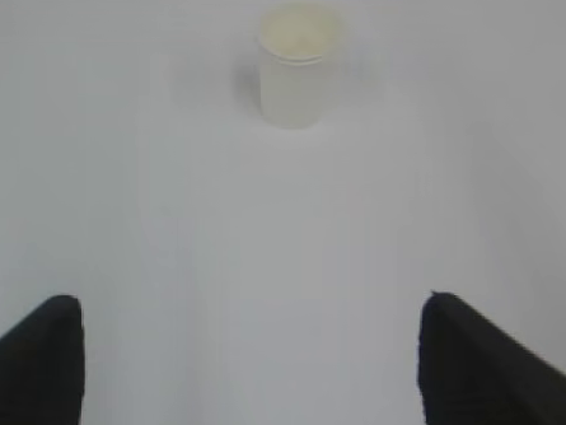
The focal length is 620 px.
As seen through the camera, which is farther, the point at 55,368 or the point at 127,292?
the point at 127,292

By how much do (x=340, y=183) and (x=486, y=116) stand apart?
6.06 inches

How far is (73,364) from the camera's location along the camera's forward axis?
0.107m

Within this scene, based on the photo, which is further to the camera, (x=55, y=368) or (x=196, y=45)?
(x=196, y=45)

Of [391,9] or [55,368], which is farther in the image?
[391,9]

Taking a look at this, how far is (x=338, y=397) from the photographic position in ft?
1.303

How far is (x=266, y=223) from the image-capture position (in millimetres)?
470

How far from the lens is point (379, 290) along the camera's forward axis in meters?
0.444

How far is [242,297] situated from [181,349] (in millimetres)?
55

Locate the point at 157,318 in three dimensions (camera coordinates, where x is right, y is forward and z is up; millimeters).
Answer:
(-84, 418, -71)

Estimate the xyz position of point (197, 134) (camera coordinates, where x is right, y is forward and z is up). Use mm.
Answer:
(-71, 518, 66)

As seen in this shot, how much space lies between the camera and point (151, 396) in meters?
0.388

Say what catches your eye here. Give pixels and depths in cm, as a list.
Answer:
- paper cup [296, 64]: 46.2 cm

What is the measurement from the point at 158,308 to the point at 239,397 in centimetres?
8.1

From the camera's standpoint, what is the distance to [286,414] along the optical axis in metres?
0.389

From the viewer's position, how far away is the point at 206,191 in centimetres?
48.3

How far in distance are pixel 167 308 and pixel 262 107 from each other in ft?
0.652

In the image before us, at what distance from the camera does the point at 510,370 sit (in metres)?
0.091
